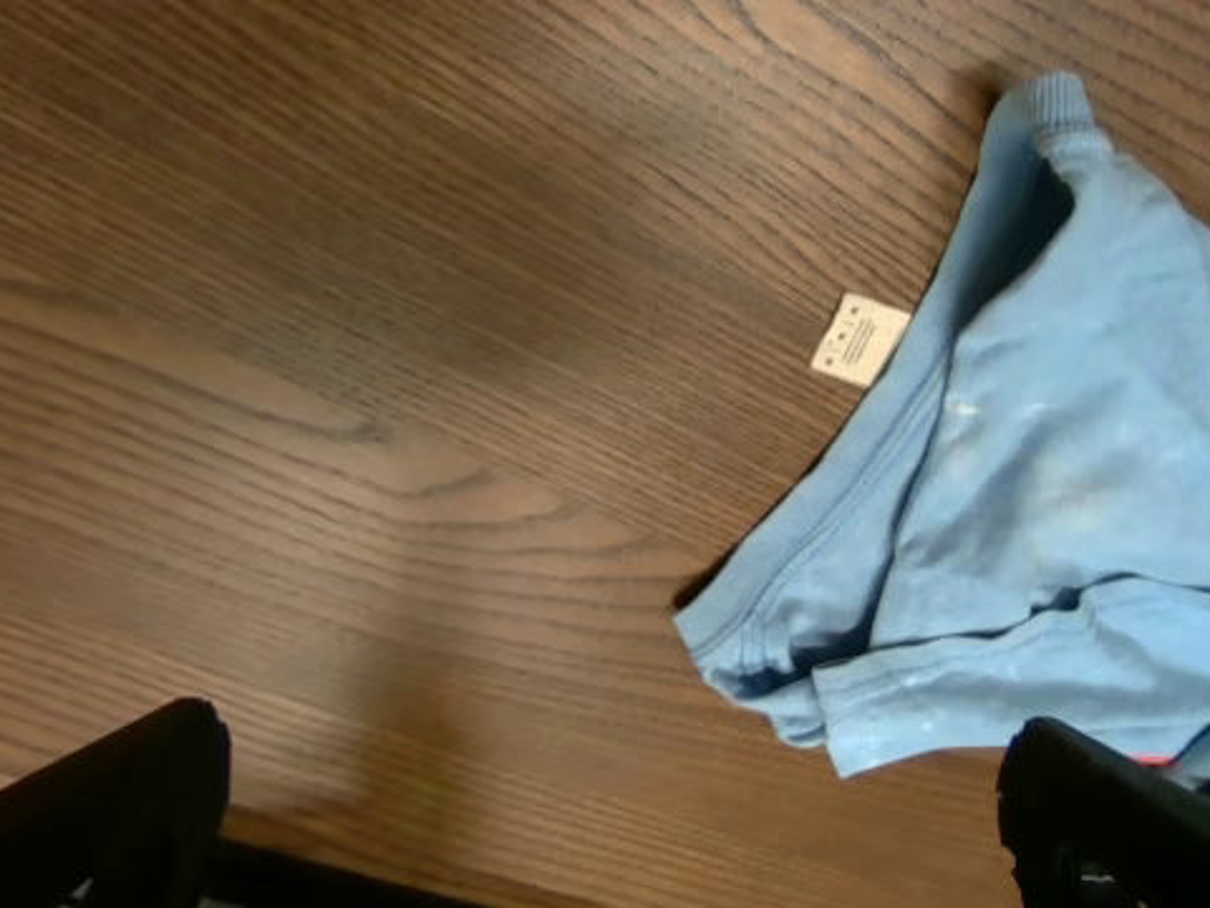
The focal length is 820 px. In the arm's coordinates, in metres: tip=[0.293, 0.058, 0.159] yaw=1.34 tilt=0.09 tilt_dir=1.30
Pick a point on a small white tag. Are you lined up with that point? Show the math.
Small white tag: pixel (863, 334)
Going straight down, the gripper lands at: (568, 317)
Gap right in the image ~ 0.092 m
Gap up in the image ~ -0.006 m
Image right, in the arm's axes = (cos(yaw), sin(yaw)) = (cos(1.34), sin(1.34)) = (0.229, 0.973)
Image up, in the arm's axes = (-sin(yaw), cos(yaw)) = (-0.973, 0.229)
Move = gap right * image right + gap up * image up = 0.092 * (0.229, 0.973) + (-0.006) * (-0.973, 0.229) = (0.027, 0.088) m
New position = tip + move = (0.293, 0.058) + (0.027, 0.088) = (0.320, 0.146) m
Distance to move = sqrt(0.027**2 + 0.088**2) = 0.092 m
Lined up (within 0.02 m)? 0.092 >= 0.02, so no
